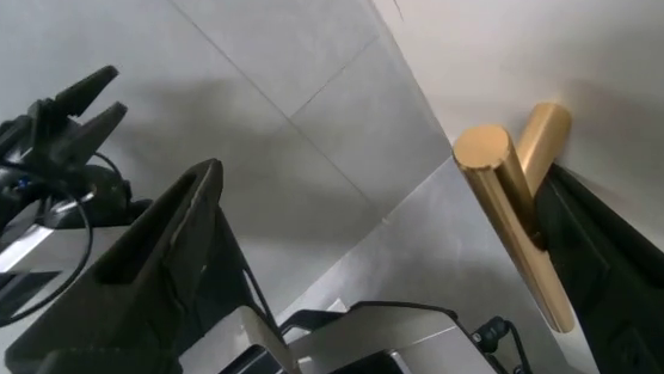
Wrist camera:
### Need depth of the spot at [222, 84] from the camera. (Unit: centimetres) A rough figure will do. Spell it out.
Seventy-four centimetres.

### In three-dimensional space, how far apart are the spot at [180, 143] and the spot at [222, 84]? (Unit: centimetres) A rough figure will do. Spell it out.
Fourteen centimetres.

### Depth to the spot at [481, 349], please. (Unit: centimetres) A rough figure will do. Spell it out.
Sixty-two centimetres.

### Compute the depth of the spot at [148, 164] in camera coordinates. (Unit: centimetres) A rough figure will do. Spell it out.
Seventy-six centimetres.

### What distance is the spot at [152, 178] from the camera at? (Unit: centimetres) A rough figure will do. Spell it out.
Seventy-eight centimetres.

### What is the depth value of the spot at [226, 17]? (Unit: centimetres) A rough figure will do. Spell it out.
Sixty-eight centimetres.

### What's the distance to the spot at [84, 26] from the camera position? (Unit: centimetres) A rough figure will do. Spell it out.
Sixty centimetres.

